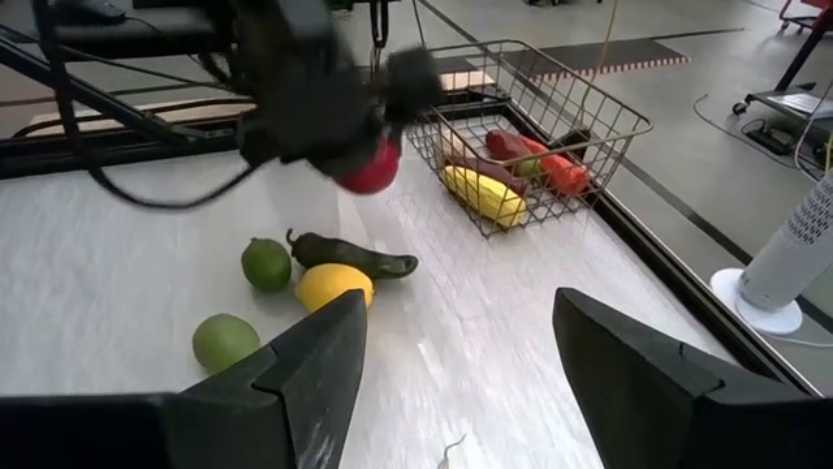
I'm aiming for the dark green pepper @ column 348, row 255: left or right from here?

Looks like left.

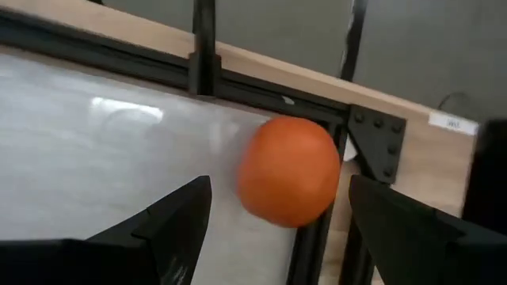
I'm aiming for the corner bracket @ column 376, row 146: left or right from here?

Looks like right.

